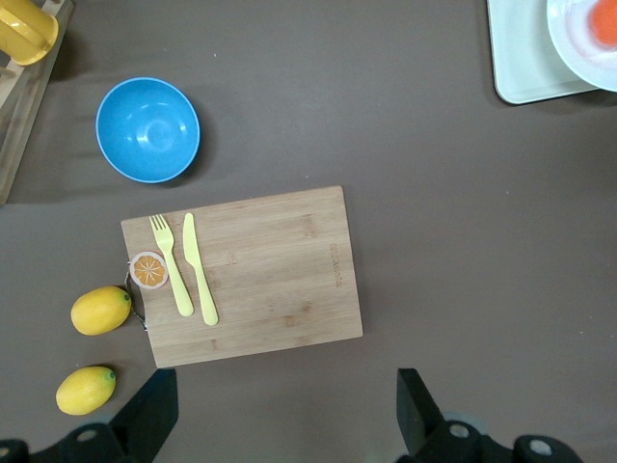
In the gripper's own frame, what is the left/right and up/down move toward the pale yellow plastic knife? Left 6.6 inches; up 0.3 inches
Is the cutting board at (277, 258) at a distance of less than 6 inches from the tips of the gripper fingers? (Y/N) N
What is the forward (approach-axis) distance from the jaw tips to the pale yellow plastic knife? 15.3 inches
